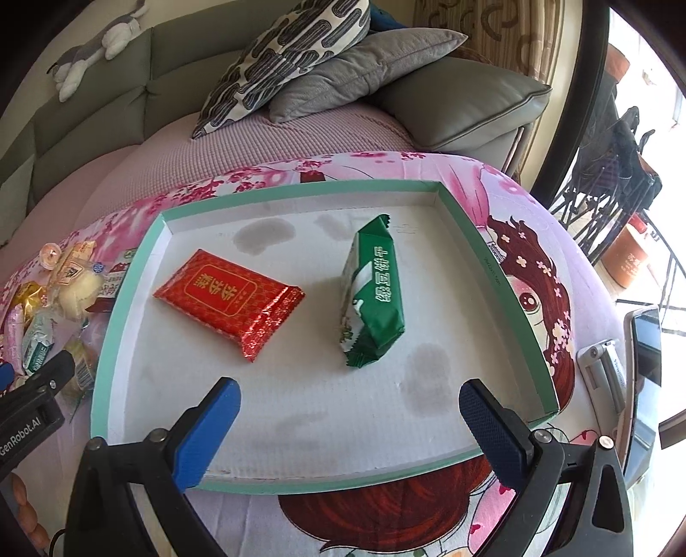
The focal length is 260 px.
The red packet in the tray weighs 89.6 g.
<question>Compute the depth of point [266, 103] in camera coordinates. Roughly is fine.</question>
<answer>40 centimeters</answer>
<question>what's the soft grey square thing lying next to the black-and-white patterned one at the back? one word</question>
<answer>Pillow</answer>
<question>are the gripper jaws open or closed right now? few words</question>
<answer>open, holding nothing</answer>
<question>Point [156, 264] is it farther from camera than the red foil packet near [229, 300]?</question>
<answer>Yep</answer>
<question>depth from camera for the green biscuit packet near [375, 295]
Roughly is fine.</question>
<answer>14 centimeters</answer>
<question>does the camera sit more than 60 centimeters from point [341, 181]</question>
<answer>Nope</answer>
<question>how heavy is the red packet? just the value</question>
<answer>89.6 g</answer>
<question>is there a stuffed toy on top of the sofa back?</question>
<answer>Yes, there's a grey and white plush toy up there.</answer>
